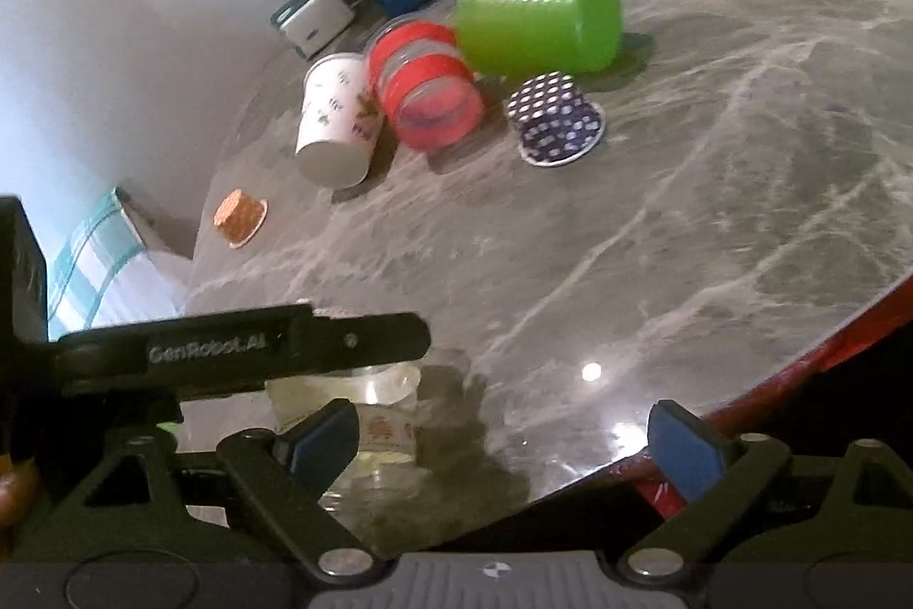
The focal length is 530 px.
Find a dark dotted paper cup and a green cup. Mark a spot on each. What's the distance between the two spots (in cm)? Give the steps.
Dark dotted paper cup: pixel (559, 127), depth ≈ 25.6 cm
Green cup: pixel (519, 22), depth ≈ 27.3 cm
Gap across the image ≈ 7.2 cm
Depth gap = 27.3 - 25.6 = 1.7 cm
Distance = sqrt(gap across the image^2 + depth gap^2) = sqrt(7.2^2 + 1.7^2) = 7.4 cm
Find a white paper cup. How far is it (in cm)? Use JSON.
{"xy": [339, 130], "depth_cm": 32.8}
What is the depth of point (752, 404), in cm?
16.7
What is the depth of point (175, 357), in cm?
12.1
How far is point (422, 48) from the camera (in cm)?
29.6
